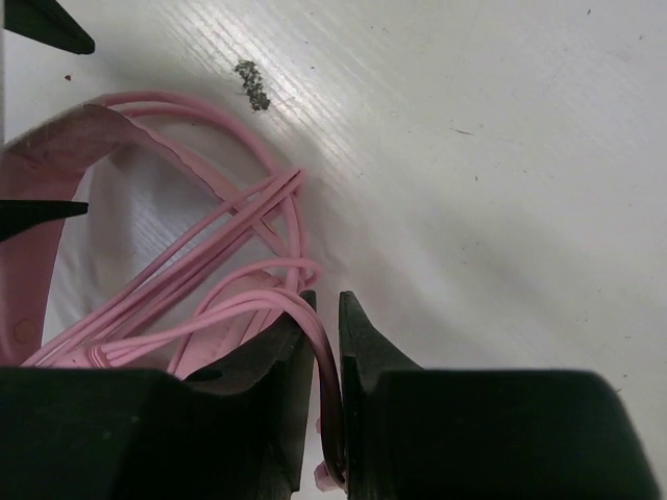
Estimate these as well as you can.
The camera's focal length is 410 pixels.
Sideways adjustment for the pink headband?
0.145 m left
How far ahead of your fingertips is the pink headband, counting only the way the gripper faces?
0.080 m
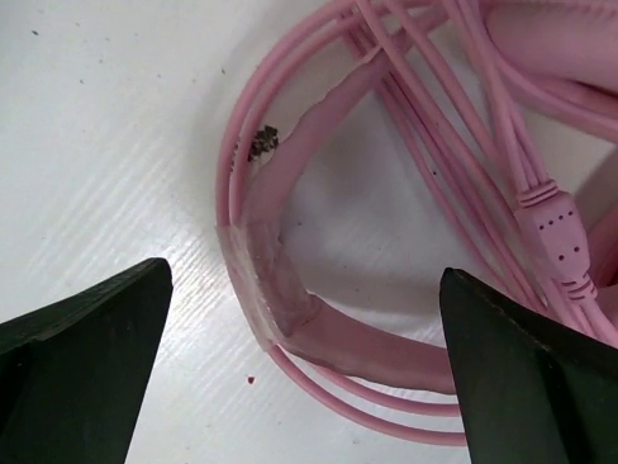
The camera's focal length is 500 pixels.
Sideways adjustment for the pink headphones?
0.083 m right
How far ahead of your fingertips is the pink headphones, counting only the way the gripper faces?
0.038 m
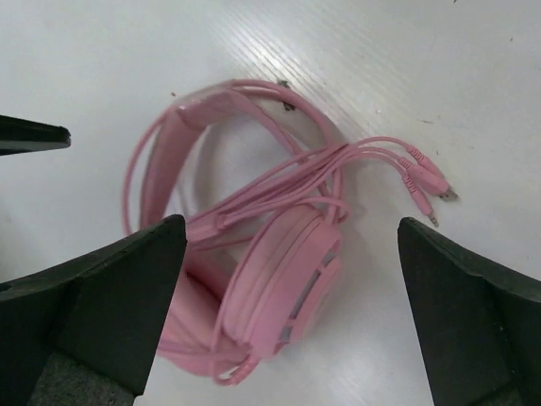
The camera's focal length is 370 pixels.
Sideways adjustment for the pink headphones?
0.040 m left
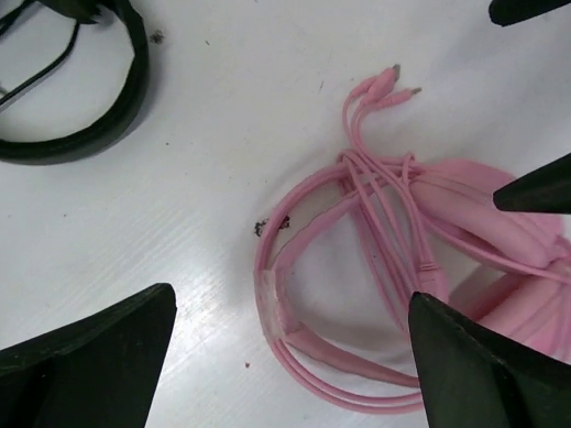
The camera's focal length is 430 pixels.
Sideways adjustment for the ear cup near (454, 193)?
0.095 m right
